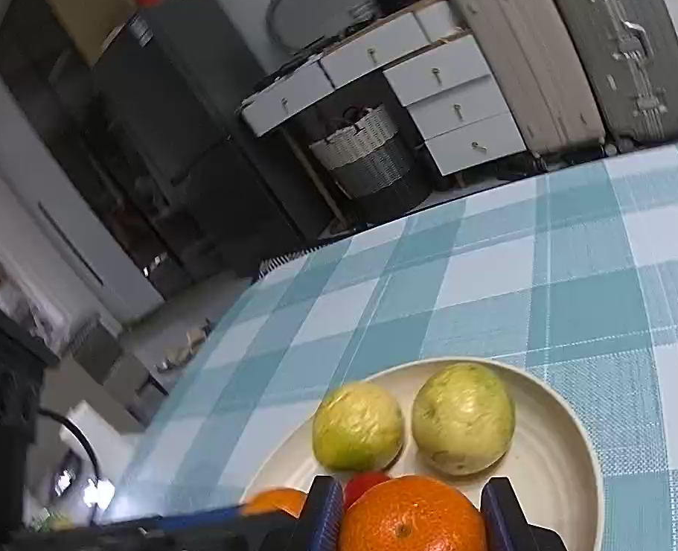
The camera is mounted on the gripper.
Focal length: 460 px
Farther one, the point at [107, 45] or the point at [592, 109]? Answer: the point at [107, 45]
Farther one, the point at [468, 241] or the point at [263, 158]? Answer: the point at [263, 158]
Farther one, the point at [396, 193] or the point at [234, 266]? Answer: the point at [234, 266]
